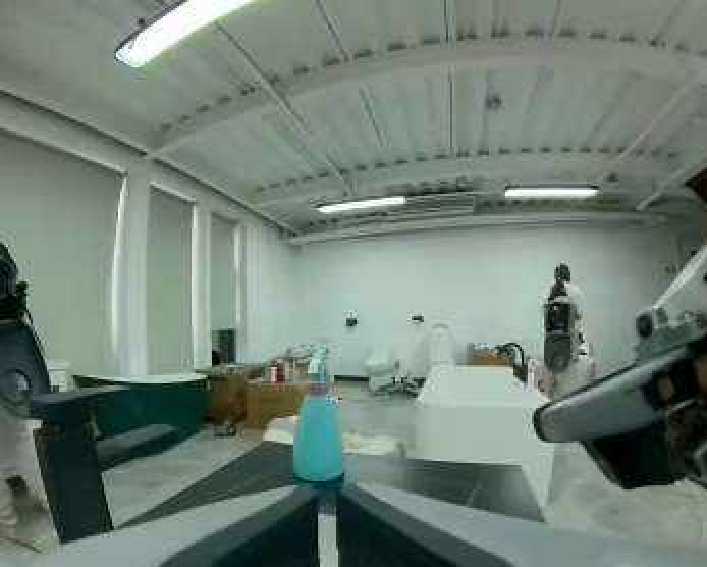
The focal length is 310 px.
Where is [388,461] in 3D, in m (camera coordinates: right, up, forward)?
(0.065, -0.307, 0.476)

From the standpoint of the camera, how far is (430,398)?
169.7 centimetres

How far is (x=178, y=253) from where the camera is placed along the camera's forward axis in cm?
327.3

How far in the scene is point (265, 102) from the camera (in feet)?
7.60

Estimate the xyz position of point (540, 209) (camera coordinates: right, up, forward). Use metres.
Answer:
(2.932, 1.236, 4.533)

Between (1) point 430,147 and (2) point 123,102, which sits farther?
(1) point 430,147

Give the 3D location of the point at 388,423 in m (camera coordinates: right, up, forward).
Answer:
(0.382, -1.448, 2.991)

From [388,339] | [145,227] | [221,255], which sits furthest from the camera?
[388,339]

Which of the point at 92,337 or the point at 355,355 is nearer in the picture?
the point at 92,337

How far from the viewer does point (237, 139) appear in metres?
3.06

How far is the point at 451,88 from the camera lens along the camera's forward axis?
8.144 feet

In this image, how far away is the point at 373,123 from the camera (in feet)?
9.82

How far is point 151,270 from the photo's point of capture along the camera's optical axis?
2.88 meters

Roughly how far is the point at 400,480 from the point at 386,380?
456.5cm

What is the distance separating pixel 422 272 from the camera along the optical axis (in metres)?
4.98

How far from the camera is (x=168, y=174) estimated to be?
3.12 meters

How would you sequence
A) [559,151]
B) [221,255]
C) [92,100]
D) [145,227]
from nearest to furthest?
[92,100]
[145,227]
[559,151]
[221,255]

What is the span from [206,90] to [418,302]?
3998 millimetres

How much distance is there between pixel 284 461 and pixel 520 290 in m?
4.98

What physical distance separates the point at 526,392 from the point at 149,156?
385.3 centimetres

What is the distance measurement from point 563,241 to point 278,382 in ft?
15.55

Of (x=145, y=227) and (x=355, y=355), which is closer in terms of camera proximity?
(x=145, y=227)

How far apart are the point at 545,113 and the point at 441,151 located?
1209 mm
